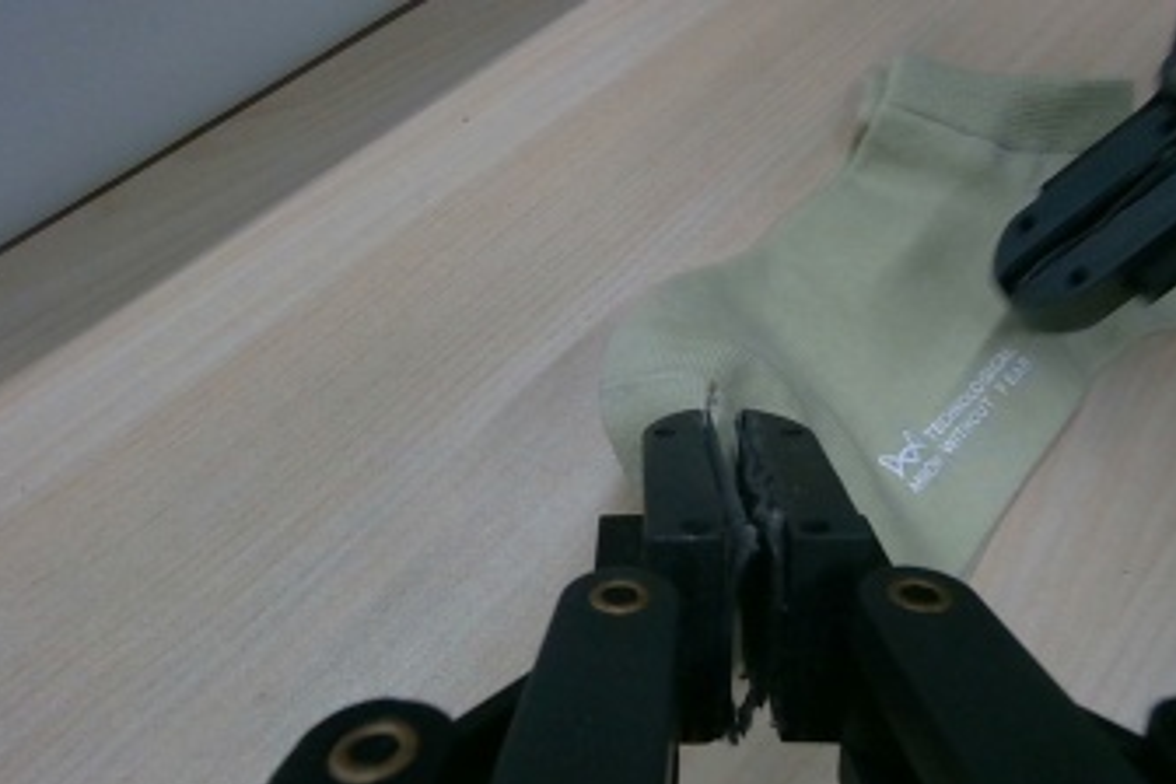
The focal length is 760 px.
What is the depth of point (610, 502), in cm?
15.2
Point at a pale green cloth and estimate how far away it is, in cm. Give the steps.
Pixel: (845, 330)
Opposite edges: (802, 203), (1044, 446)
Span in pixels = √((1044 - 802)² + (446 - 203)²) = 343 px
Actual span ≈ 8.2 cm
Depth = focal length · actual span / span in pixels = 760 · 8.2 / 343 = 18.2 cm
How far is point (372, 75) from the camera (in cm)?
20.0
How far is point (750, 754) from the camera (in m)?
0.130
